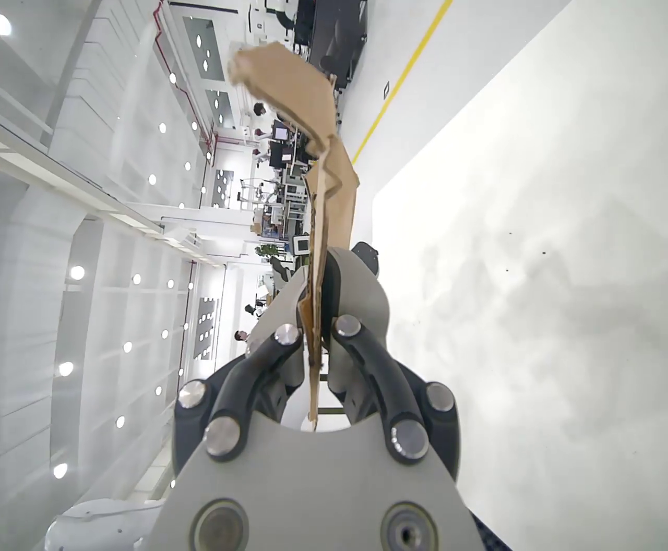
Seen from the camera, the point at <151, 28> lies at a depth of 419 cm.
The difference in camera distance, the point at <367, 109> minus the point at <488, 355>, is 212 cm.
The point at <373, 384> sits 7 cm from the camera.
